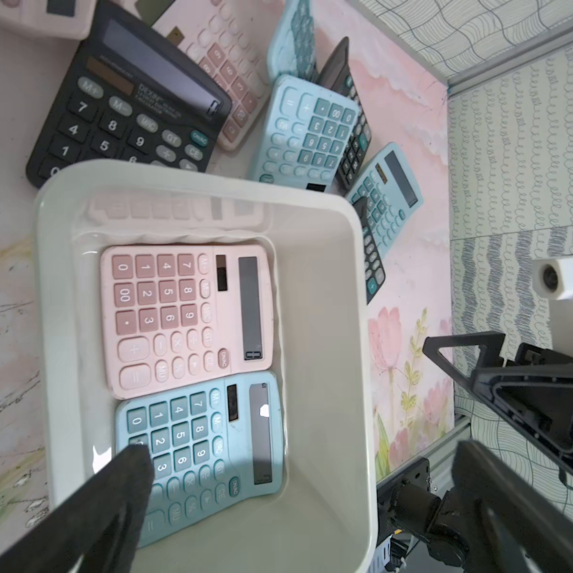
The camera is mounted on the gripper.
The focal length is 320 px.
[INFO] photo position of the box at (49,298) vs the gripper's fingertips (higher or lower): Higher.
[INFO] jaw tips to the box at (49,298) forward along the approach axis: 2.3 inches.
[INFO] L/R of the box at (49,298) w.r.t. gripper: Left.
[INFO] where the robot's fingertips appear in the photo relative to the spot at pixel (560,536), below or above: Above.
